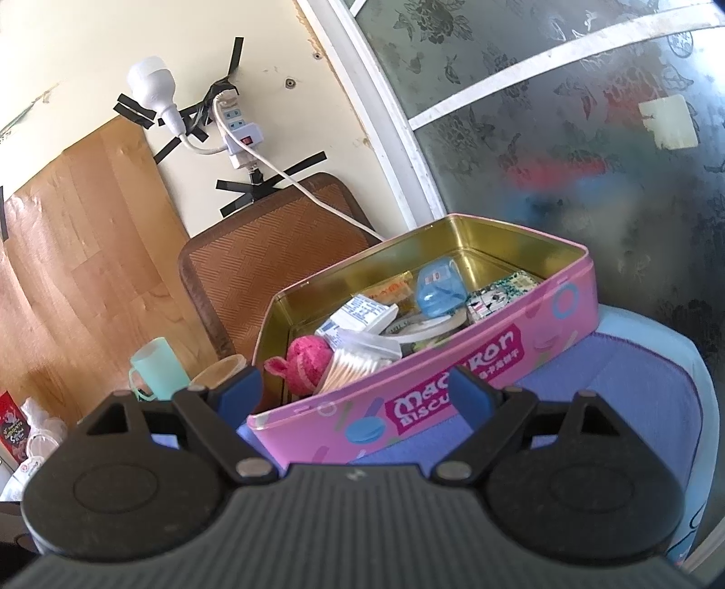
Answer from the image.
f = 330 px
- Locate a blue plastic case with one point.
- [437, 288]
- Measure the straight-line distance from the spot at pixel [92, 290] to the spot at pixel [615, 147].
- A straight line from the spot at pixel [92, 290] to the spot at pixel [615, 147] would be 33.0 in long.
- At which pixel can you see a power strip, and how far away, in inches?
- [236, 132], 19.6 in
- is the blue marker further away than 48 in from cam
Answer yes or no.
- I can't answer that: there isn't a blue marker in the photo.
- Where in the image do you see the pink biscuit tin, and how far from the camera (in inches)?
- [408, 408], 8.5 in
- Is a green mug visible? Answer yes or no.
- Yes.
